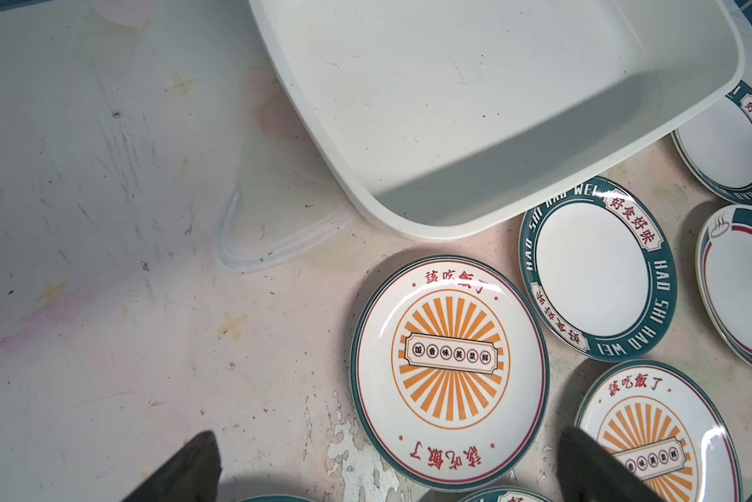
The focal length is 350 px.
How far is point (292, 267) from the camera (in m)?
0.31
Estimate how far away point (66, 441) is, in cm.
24.8
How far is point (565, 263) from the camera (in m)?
0.36
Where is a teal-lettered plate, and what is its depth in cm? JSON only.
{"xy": [724, 141], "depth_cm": 45.4}
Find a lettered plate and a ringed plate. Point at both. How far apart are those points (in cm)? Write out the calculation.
Lettered plate: at (449, 353), depth ≈ 31.2 cm
Ringed plate: at (648, 414), depth ≈ 33.9 cm
Difference in the image plane ≈ 21.1 cm
Depth difference = 33.9 − 31.2 = 2.7 cm
Total distance = √(difference in the image plane² + depth difference²) = √(21.1² + 2.7²) = 21.3 cm
